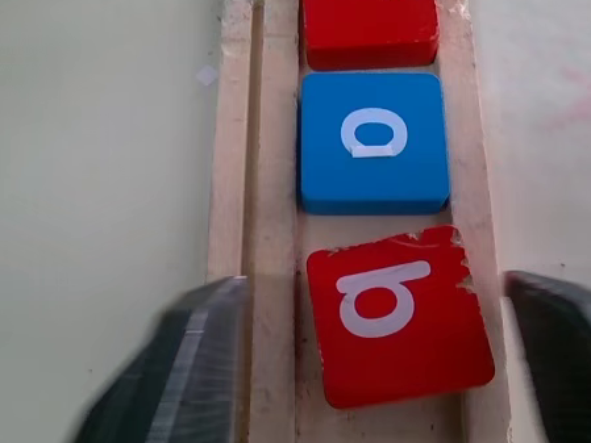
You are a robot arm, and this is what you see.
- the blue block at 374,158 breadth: 0.031 metres.
